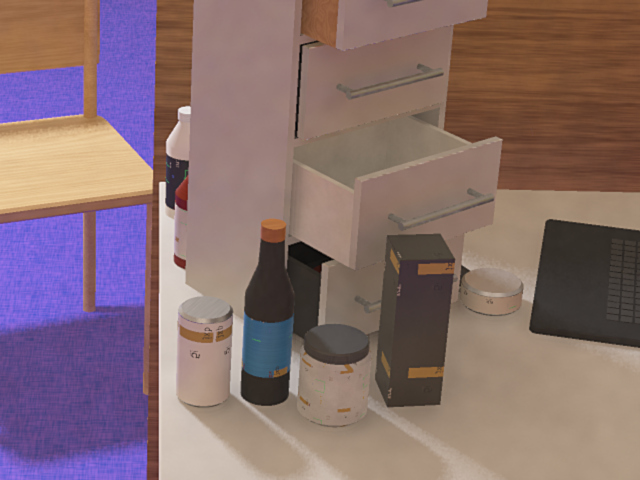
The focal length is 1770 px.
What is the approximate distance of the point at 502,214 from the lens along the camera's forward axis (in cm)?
271.5

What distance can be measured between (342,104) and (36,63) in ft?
5.093

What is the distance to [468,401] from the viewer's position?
2.199 meters

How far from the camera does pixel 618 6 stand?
2833 mm

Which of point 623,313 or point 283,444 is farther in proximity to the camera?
point 623,313

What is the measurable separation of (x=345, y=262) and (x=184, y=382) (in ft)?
0.814

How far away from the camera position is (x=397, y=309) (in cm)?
211.5

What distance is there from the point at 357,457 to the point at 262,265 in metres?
0.252

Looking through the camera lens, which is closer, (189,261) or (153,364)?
(189,261)

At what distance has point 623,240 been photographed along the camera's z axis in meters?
2.627

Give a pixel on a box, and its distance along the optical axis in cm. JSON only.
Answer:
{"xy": [414, 319], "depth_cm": 212.6}

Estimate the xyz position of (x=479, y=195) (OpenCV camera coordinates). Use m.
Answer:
(0.202, -0.056, 2.251)

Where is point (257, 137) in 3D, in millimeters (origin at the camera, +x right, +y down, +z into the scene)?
(-79, -129, 2235)

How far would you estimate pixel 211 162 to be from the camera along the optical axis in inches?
91.52

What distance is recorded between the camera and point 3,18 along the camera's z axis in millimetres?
3558

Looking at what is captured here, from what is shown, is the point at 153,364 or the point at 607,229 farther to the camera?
the point at 153,364

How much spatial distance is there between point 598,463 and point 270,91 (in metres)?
0.601

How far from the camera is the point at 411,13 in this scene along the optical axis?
2.151 metres
